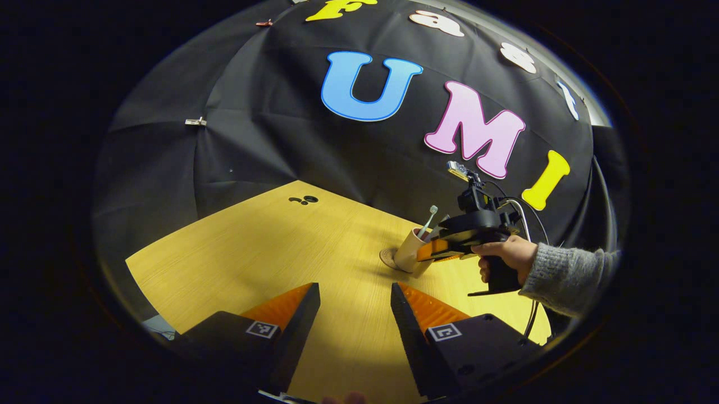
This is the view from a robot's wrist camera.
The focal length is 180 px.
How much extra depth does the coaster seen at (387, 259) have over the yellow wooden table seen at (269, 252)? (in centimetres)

11.0 centimeters

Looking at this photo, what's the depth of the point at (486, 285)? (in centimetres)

39.6 centimeters

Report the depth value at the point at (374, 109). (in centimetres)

49.2 centimeters

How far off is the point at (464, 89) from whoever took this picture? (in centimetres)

40.0 centimeters

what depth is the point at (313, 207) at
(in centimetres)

55.5 centimeters

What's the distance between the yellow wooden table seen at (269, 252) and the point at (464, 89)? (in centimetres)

77.5 centimeters

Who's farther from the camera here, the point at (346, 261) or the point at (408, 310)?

the point at (346, 261)

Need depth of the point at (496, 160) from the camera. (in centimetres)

48.5 centimeters

